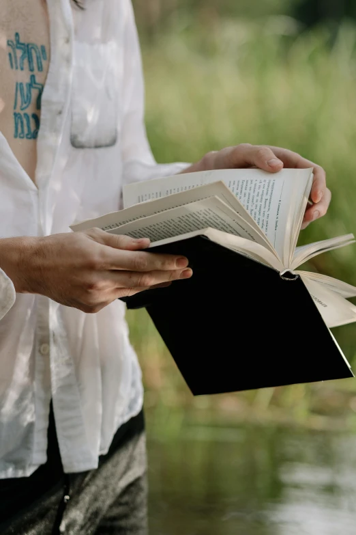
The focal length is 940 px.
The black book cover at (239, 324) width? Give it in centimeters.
~12.5 centimeters
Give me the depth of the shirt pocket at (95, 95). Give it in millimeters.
~954 millimeters
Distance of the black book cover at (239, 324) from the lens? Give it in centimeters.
~85.3 centimeters
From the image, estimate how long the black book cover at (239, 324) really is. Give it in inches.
~8.2 inches
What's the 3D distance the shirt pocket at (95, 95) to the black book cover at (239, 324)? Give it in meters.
~0.283 meters
